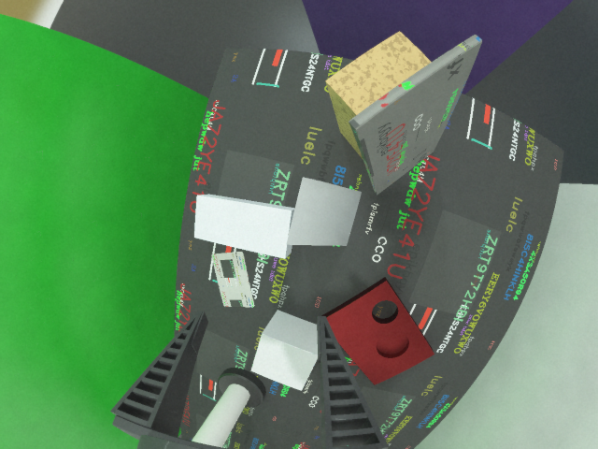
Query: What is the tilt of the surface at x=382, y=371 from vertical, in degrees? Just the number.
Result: 90
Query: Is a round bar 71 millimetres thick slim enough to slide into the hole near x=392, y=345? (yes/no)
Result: no
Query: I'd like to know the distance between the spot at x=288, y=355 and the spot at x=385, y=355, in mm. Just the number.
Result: 143
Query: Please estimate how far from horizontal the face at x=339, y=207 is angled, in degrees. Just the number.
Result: 49
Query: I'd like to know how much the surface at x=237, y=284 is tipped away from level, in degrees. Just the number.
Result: 0
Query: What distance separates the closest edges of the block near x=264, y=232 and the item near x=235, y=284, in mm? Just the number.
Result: 14
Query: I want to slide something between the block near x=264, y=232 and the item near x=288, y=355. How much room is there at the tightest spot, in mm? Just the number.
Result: 89
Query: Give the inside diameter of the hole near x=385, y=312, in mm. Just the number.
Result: 35
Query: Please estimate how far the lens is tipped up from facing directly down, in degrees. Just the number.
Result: 15
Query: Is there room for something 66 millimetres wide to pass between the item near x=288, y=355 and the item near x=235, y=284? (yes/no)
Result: no
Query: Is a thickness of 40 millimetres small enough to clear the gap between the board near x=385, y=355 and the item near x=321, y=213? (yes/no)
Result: yes
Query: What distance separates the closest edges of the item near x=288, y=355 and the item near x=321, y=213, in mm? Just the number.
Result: 119
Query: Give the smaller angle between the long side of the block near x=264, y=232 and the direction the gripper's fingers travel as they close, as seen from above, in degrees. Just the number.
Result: 9
